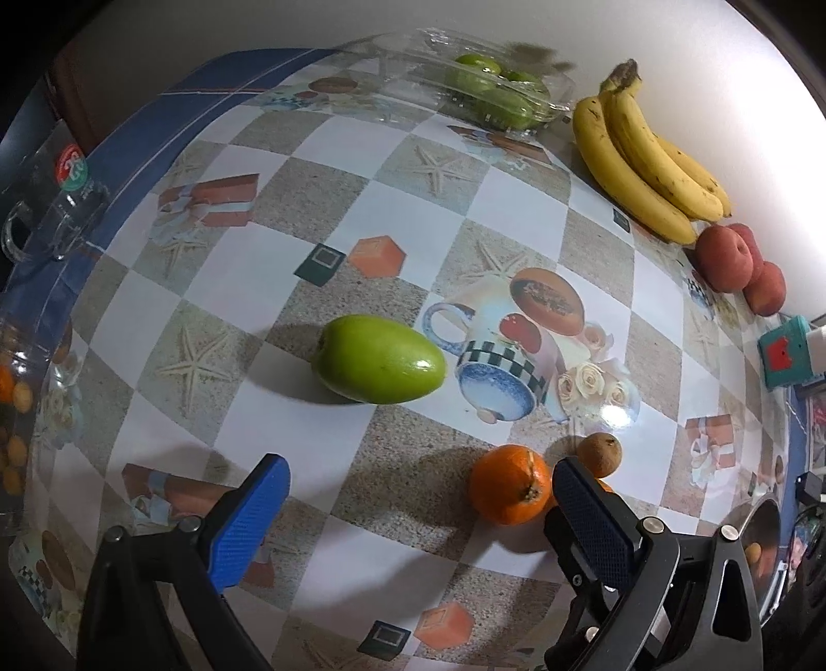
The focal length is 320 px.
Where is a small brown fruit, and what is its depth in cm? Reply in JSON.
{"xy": [600, 450], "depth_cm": 13.8}
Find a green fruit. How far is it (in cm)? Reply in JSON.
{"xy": [368, 357], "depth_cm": 11.9}
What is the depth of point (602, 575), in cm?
6.4
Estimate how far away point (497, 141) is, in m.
0.22
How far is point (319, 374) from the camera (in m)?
0.12
